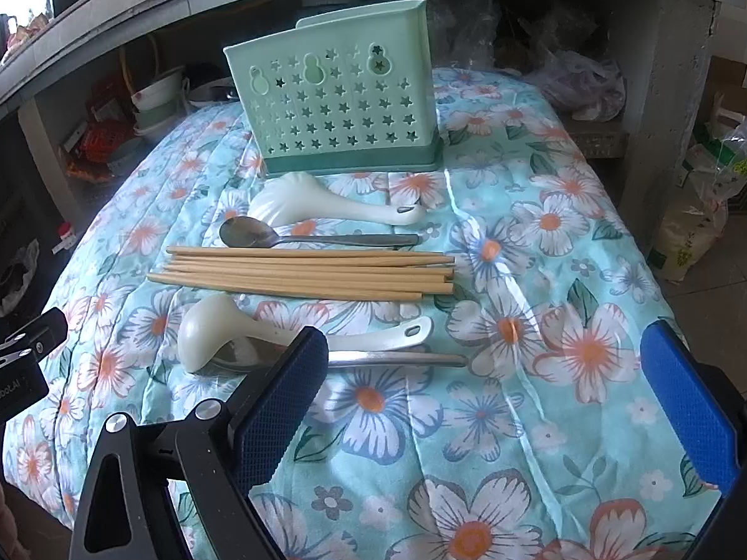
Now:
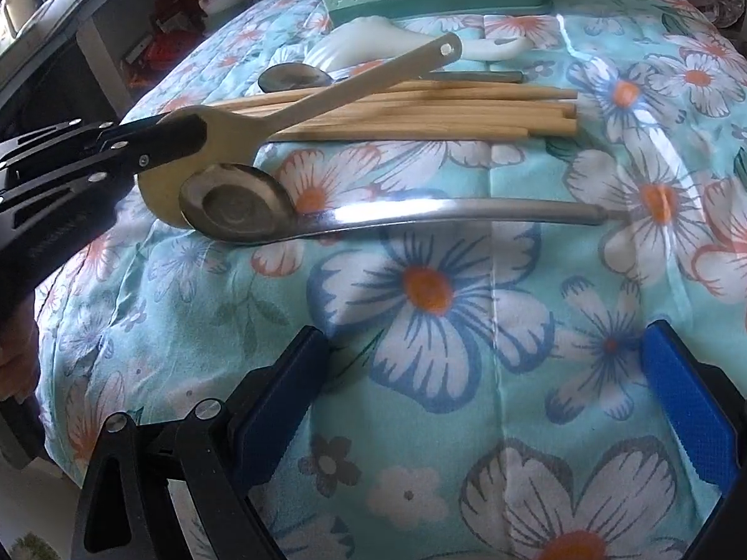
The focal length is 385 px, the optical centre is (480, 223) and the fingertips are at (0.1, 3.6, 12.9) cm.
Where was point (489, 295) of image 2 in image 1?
[405, 398]
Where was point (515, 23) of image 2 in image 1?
[413, 184]
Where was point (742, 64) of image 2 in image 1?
[594, 194]
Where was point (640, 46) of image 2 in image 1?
[509, 195]
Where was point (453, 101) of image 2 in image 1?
[371, 269]
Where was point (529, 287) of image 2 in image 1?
[428, 392]
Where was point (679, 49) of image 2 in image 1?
[540, 192]
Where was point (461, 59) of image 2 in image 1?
[373, 223]
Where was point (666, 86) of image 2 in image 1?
[523, 236]
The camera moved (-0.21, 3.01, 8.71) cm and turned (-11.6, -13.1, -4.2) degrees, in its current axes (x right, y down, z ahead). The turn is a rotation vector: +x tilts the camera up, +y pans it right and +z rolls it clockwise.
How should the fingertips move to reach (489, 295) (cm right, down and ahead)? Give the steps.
In image 1: (405, 398)
Lens distortion: too large to triangulate
Depth by eye ~ 11.1 cm
Right of the camera = (x - centre x) * depth / focal length = (489 - 480) * 11.1 / 385 = 0.3 cm
Down from the camera = (y - centre y) * depth / focal length = (295 - 223) * 11.1 / 385 = 2.1 cm
Offset = (right, down, depth) - fingertips = (0.3, 2.1, 11.1) - (0.1, 3.6, 12.9) = (0.2, -1.5, -1.8) cm
Between the fingers? no
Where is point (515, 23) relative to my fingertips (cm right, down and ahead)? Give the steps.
In image 1: (413, 184)
Lens distortion: too large to triangulate
Depth by eye ~ 22.4 cm
Right of the camera ~ 2.3 cm
Down from the camera ~ -12.9 cm
Offset = (right, down, depth) - fingertips = (2.3, -12.9, 22.4) - (0.1, 3.6, 12.9) = (2.2, -16.5, 9.5) cm
Between the fingers? no
